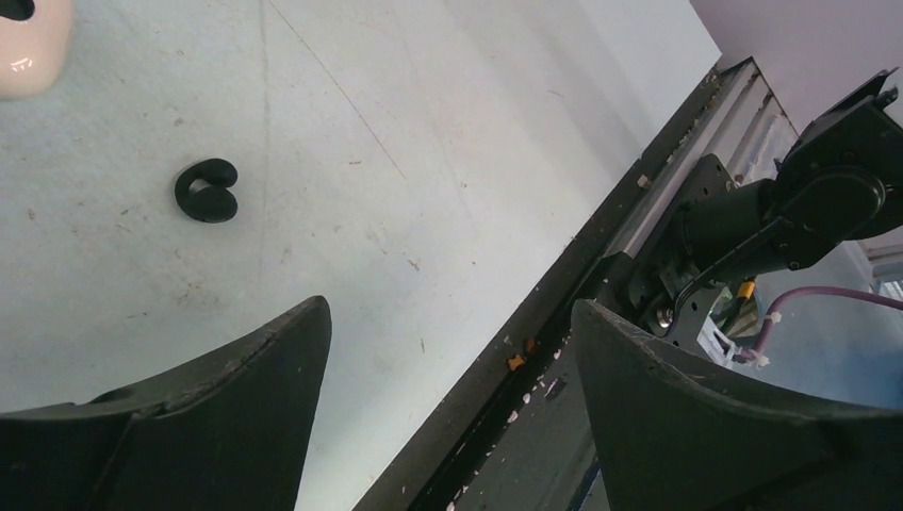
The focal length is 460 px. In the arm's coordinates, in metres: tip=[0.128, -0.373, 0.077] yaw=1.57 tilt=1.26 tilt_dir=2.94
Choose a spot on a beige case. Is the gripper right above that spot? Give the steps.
Beige case: at (32, 37)
Where the gripper would land: (366, 338)
Error right in the image ≈ -0.131 m
Error up in the image ≈ 0.086 m
Image right, in the arm's axes = (cos(yaw), sin(yaw)) = (cos(1.57), sin(1.57)) = (0.001, 1.000)
Image up, in the arm's axes = (-sin(yaw), cos(yaw)) = (-1.000, 0.001)
Move = error right × image right + error up × image up = -0.131 × (0.001, 1.000) + 0.086 × (-1.000, 0.001) = (-0.086, -0.131) m
New position = tip + move = (0.128, -0.373) + (-0.086, -0.131) = (0.042, -0.504) m
Distance to move = √((-0.086)² + (-0.131)²) = 0.157 m
Lined up (within 0.02 m)? 0.157 ≥ 0.02, so no
